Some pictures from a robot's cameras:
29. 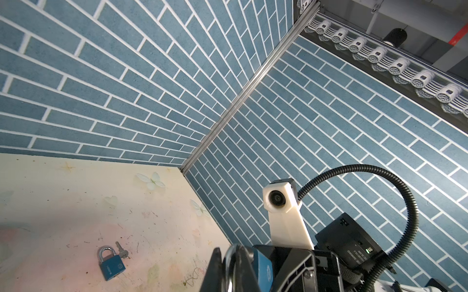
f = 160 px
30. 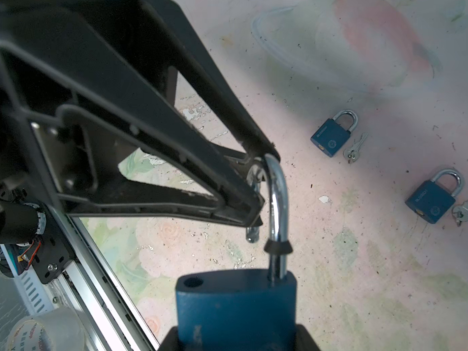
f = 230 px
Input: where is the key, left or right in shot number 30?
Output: right
